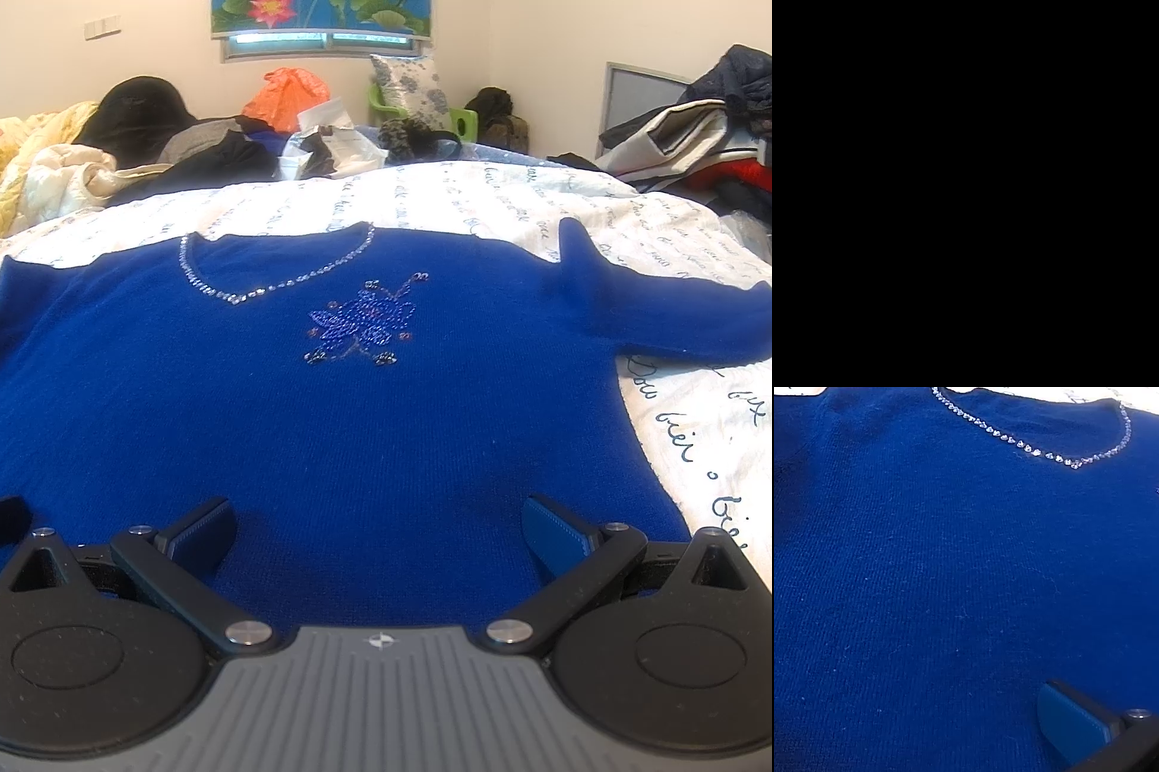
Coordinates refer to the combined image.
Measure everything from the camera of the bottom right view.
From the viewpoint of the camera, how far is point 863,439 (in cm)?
27.8

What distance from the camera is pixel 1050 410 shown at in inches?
14.66

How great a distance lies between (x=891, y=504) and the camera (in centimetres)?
22.7

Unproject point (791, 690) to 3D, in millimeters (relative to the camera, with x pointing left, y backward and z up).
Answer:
(55, -140, -36)

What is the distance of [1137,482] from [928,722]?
0.222 metres

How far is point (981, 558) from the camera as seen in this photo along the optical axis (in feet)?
0.666

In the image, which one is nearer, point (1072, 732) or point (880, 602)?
point (1072, 732)

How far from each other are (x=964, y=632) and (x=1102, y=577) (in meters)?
0.074

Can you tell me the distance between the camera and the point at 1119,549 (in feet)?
0.729

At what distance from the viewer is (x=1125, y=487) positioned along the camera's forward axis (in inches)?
11.06

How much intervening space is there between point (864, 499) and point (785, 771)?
14.6cm

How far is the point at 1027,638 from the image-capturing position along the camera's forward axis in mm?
171

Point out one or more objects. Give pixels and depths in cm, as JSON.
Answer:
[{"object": "blue sweater", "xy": [890, 555], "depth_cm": 19.6}]

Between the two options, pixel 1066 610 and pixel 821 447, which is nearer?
pixel 1066 610

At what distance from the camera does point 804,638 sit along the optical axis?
15.7 centimetres

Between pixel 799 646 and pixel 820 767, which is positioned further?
pixel 799 646

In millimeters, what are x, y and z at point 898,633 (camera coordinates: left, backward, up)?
(24, -165, -19)

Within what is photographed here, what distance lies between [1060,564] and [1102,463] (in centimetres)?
13.1
